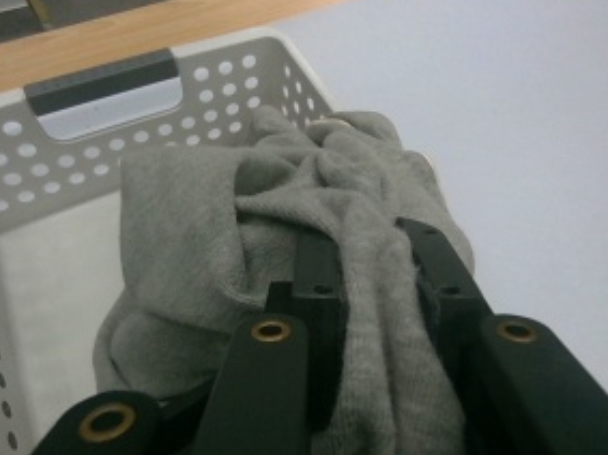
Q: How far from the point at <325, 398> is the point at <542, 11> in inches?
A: roughly 19.0 inches
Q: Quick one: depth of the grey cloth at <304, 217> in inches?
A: roughly 4.3 inches
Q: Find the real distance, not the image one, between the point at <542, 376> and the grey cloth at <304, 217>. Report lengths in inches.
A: roughly 2.5 inches
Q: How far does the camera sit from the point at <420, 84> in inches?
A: roughly 14.9 inches
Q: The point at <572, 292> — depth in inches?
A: roughly 11.3 inches
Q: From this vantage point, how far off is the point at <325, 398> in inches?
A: roughly 3.1 inches
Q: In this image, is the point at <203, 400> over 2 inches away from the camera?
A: yes
